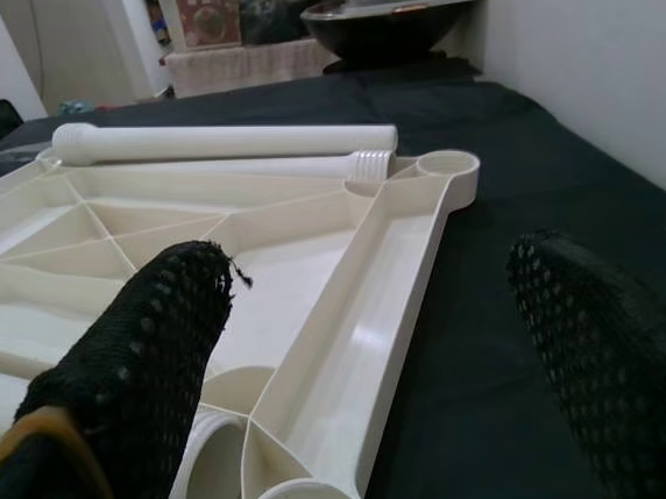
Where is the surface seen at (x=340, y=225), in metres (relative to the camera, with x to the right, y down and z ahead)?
(0.005, -0.019, 0.376)

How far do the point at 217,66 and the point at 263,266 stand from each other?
968 mm

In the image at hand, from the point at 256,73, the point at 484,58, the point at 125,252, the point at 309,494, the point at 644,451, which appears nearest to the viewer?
the point at 644,451

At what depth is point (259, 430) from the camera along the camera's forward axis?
0.191m

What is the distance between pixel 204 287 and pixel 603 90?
0.495 metres

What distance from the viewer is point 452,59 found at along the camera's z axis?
80.7 cm

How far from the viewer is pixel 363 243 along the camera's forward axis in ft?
1.087

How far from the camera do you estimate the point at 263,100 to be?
0.769m

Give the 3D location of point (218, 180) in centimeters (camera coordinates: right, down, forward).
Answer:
(-10.8, -6.4, 43.9)

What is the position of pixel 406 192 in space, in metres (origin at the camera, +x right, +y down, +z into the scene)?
(0.058, -0.045, 0.373)

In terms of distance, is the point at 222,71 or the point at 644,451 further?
the point at 222,71

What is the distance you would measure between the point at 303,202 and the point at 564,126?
32.2 cm

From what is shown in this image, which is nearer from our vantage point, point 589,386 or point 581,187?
point 589,386

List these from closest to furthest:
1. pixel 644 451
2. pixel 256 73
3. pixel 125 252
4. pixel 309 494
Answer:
1. pixel 644 451
2. pixel 309 494
3. pixel 125 252
4. pixel 256 73

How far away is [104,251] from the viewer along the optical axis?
0.350 meters

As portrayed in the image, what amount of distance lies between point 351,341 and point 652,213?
0.834 feet

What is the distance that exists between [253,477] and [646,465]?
0.481ft

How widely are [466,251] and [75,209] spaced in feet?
1.105

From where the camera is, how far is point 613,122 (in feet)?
1.467

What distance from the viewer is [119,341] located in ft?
0.209

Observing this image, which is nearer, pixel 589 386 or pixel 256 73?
pixel 589 386

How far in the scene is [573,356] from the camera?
7.8 centimetres

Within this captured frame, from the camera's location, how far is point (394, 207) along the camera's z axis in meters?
0.375
